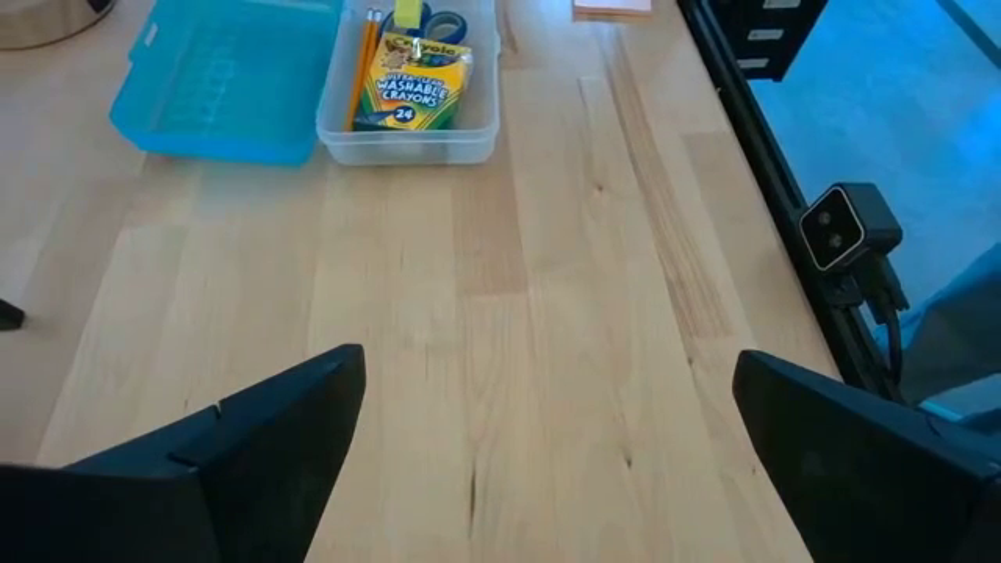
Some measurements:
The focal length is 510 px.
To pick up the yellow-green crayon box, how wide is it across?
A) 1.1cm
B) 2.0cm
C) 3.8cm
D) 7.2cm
D) 7.2cm
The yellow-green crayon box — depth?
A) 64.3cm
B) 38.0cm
B) 38.0cm
